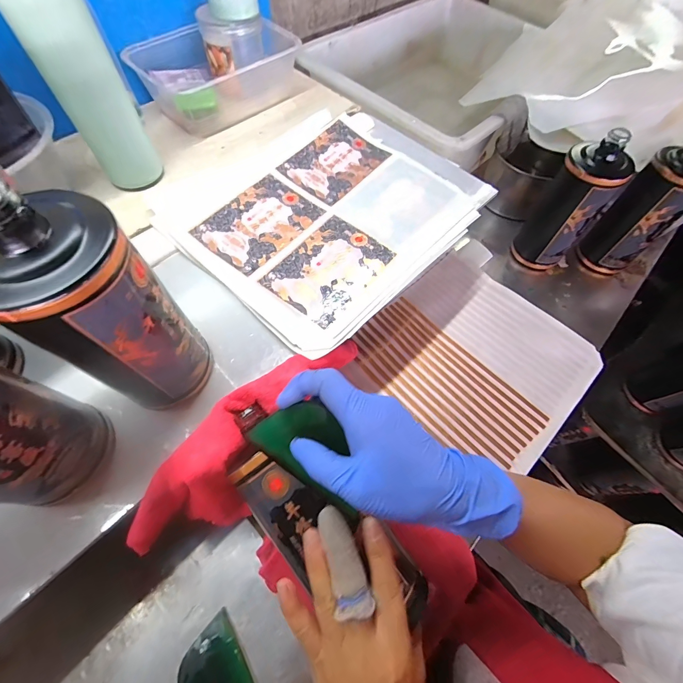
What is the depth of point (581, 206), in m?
0.454
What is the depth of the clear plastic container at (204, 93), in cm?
47.7
